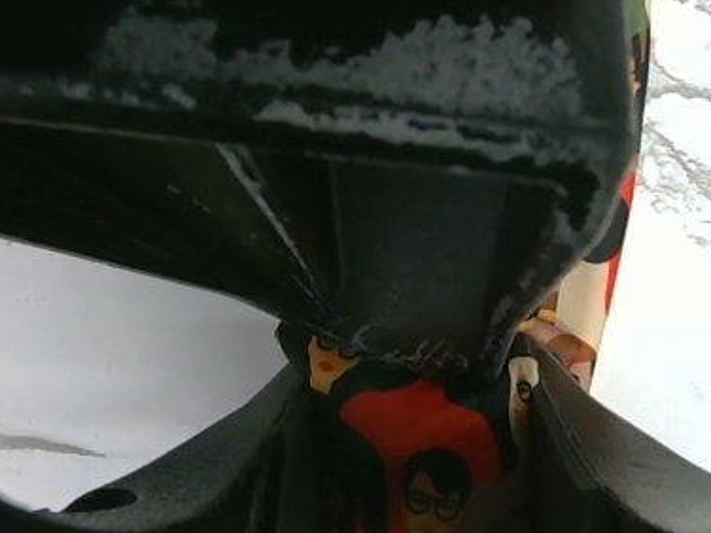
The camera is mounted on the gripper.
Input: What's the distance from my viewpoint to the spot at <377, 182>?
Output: 6.1 centimeters
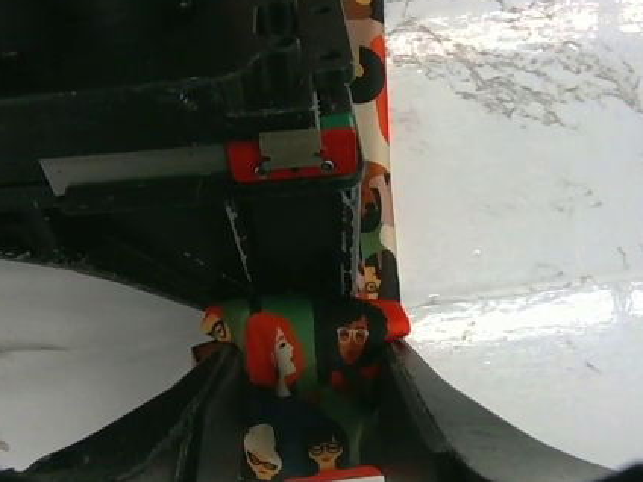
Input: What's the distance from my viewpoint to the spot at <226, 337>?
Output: 13.5 centimeters
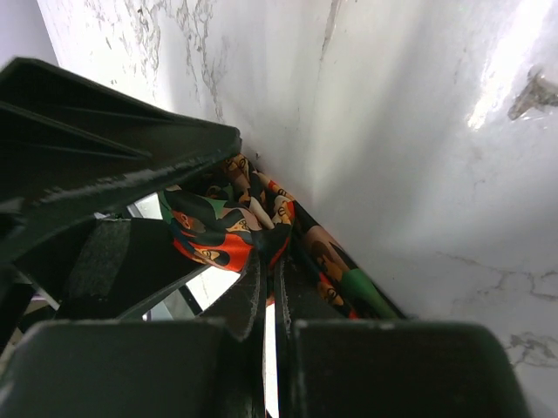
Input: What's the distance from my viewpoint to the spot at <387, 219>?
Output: 10.1 centimeters
